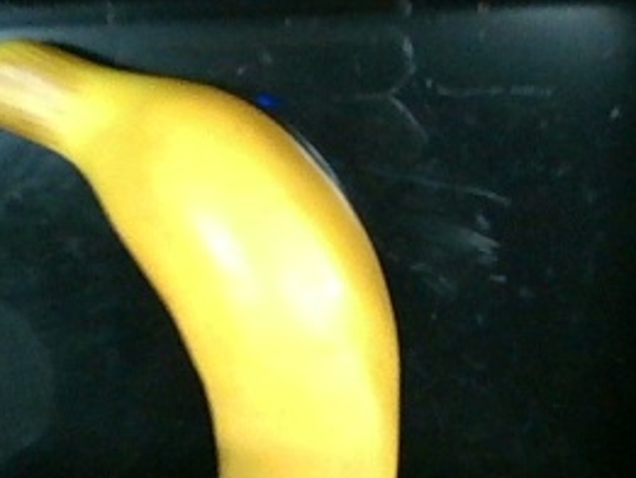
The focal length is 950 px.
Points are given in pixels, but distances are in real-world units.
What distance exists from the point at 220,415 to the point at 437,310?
0.056m

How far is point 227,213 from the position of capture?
161 millimetres

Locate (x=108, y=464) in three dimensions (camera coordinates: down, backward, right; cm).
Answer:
(4.8, -20.7, -4.5)

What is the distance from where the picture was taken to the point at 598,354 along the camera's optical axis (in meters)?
0.205

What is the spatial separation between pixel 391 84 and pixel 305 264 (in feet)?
0.166

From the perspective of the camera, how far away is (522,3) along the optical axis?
190mm

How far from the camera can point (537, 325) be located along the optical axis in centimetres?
20.3

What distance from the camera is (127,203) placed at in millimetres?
168

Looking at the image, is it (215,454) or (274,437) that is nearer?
(274,437)

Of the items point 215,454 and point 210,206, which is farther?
point 215,454

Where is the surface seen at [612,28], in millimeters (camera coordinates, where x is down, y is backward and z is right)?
(-44, -192, 61)

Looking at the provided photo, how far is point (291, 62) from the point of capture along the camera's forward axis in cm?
19.1

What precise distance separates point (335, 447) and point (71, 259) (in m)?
0.071

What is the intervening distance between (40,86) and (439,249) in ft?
0.282

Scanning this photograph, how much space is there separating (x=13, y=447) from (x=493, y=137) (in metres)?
0.121

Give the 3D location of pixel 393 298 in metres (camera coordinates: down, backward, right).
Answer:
(0.013, -0.201, 0.016)

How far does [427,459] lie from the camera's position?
0.208 meters

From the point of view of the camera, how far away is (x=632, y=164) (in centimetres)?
19.7

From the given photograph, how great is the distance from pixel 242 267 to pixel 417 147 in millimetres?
53

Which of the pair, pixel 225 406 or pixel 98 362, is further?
pixel 98 362

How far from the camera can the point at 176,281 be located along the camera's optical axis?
6.53 inches
